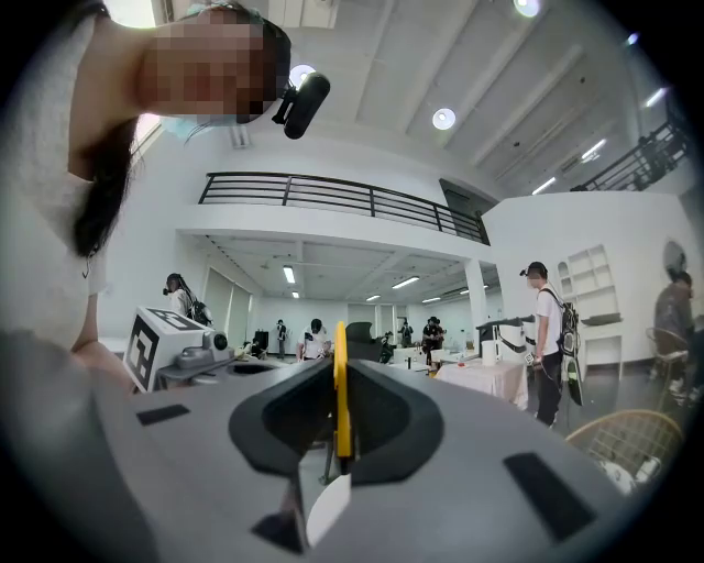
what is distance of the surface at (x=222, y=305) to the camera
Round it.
Close to 13 feet.
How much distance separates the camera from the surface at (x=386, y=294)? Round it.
Roughly 18 feet from the viewpoint.
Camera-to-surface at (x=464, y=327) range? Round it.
The camera is 17 feet from the surface at (x=464, y=327).
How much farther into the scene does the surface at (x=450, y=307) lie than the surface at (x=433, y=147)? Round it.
Roughly 6 feet.
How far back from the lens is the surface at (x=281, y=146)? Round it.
9 feet.
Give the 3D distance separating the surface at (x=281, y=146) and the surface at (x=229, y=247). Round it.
It's about 8 feet.
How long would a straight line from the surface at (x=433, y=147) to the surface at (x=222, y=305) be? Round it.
I get 25 feet.
